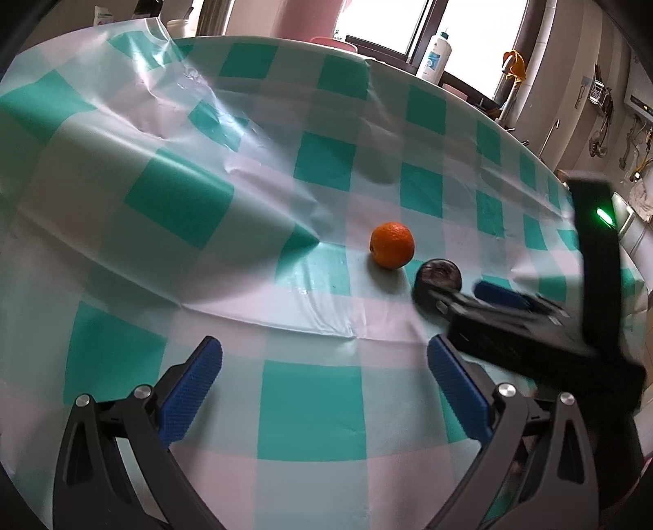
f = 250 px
The distance between the camera and the point at 191,416 comes out to 2.9 in.
Looking through the camera, the point at 174,341 is about 4.6 in away.
Comparing the point at 290,64 and the point at 145,293, the smaller distance from the camera belongs to the point at 145,293.
Of the point at 432,100 and the point at 130,219, the one with the larger depth is the point at 432,100.
The scene depth at the point at 463,226 is 10.5 in.
Between the point at 432,100 and the point at 191,416, the distance is 14.6 in.
